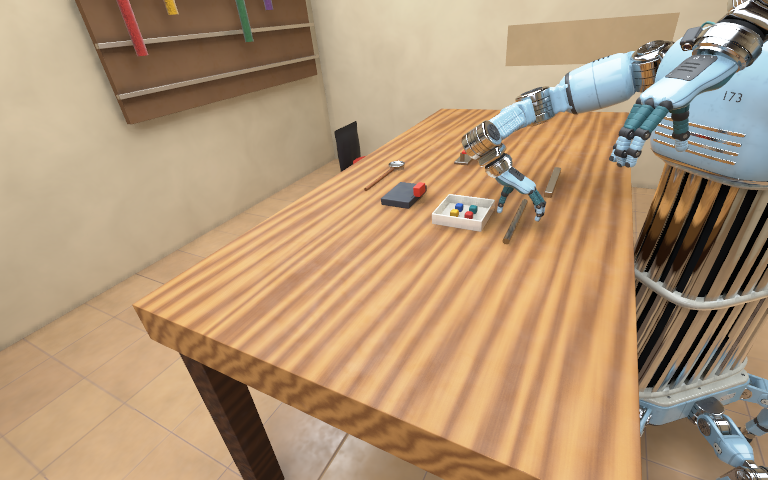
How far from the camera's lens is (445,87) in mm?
3111

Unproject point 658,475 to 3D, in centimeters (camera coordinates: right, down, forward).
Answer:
(82.1, 70.4, 113.3)

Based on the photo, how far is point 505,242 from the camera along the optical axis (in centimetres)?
85.8

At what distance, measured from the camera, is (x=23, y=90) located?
1.770m

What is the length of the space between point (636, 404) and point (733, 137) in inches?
22.49

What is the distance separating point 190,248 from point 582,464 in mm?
2664

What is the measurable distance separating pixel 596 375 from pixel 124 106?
249.7 cm

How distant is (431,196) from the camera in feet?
3.672

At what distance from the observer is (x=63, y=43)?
73.57 inches

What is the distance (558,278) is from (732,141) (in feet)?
1.369

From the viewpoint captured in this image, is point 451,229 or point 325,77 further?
point 325,77

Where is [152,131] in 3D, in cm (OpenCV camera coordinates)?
(-141.5, -66.3, 231.6)

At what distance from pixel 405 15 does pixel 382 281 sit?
2.887 meters

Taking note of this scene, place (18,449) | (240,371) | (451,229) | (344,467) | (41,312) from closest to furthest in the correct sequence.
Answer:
1. (240,371)
2. (451,229)
3. (344,467)
4. (18,449)
5. (41,312)

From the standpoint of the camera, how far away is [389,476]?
3.926 feet

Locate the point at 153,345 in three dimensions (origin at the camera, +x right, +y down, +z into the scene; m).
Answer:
(-1.097, 0.502, 1.802)

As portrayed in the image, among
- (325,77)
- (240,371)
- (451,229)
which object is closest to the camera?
(240,371)

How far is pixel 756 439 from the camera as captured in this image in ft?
3.927

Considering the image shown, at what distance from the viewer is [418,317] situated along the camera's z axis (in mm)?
679

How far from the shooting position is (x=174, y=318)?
0.736 meters

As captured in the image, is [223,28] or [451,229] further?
[223,28]

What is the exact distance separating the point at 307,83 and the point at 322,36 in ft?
1.420

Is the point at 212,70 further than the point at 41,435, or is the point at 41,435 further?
the point at 212,70
